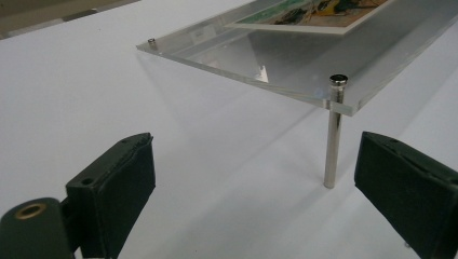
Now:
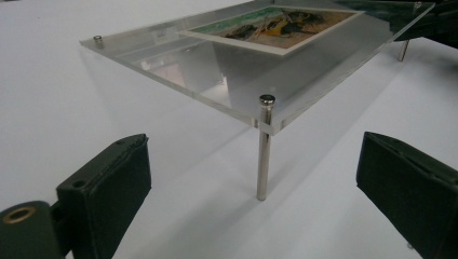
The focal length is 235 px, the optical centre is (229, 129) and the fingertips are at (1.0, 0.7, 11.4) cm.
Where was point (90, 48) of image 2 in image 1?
[146, 50]
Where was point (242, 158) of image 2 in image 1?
[304, 145]
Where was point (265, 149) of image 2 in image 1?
[335, 132]
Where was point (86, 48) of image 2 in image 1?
[143, 51]
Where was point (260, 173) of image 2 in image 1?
[330, 158]
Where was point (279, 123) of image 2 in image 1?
[355, 104]
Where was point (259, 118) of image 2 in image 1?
[331, 99]
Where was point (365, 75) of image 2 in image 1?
[437, 48]
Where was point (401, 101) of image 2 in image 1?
out of view
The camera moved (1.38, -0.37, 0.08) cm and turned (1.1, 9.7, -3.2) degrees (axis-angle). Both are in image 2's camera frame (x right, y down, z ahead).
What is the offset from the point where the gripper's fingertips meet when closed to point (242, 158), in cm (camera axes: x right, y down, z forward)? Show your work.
In image 1: (304, 145)
Lens distortion: small
Corrected for the turn = (304, 145) rotated by (-1.1, -9.7, 3.2) degrees = (261, 152)
Parallax in x = 261 − 242 = 19 px
Pixels from centre = 261 − 229 = 32 px
Depth = (focal length × move right − pixels from centre × move ahead) / parallax = (235 × 1.38 − 32 × 0.08) / 19 = (324.3 − 2.56) / 19 = 321.74 / 19 = 16.9 cm
Right of the camera = (x − centre x) × depth / focal length = (242 − 229) × 16.9 / 235 = 0.9 cm
Down from the camera = (y − centre y) × depth / focal length = (158 − 129) × 16.9 / 235 = 2.1 cm
Offset = (right, down, depth) − fingertips = (0.9, 2.1, 16.9) − (1.0, 0.7, 11.4) = (-0.1, 1.4, 5.5) cm
If I closed now, would that point be between the fingertips? no
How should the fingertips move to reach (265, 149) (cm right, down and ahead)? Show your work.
In image 1: (335, 132)
Lens distortion: small
Corrected for the turn = (335, 132) rotated by (-1.1, -9.7, 3.2) degrees = (290, 141)
Parallax in x = 290 − 265 = 25 px
Pixels from centre = 290 − 229 = 61 px
Depth = (focal length × move right − pixels from centre × move ahead) / parallax = (235 × 1.38 − 61 × 0.08) / 25 = (324.3 − 4.88) / 25 = 319.42 / 25 = 12.8 cm
Right of the camera = (x − centre x) × depth / focal length = (265 − 229) × 12.8 / 235 = 2.0 cm
Down from the camera = (y − centre y) × depth / focal length = (149 − 129) × 12.8 / 235 = 1.1 cm
Offset = (right, down, depth) − fingertips = (2.0, 1.1, 12.8) − (1.0, 0.7, 11.4) = (1.0, 0.4, 1.4) cm
If I closed now, would that point be between the fingertips? maybe
